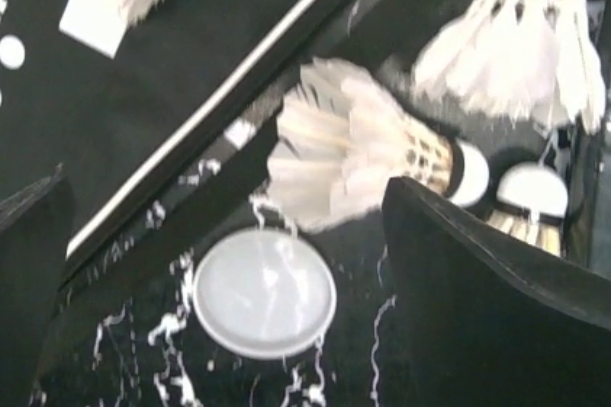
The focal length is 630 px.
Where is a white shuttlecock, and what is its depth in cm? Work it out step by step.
Location: (353, 141)
Edge pixels: (324, 228), (405, 112)
Size in pixels = √((405 − 324)² + (228 − 112)²) = 141 px
True size ≈ 5.2 cm
Depth = focal length × true size ÷ size in pixels = 630 × 5.2 ÷ 141 = 23.2 cm
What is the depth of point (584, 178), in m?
0.243
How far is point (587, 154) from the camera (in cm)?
24.1
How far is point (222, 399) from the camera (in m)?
0.317
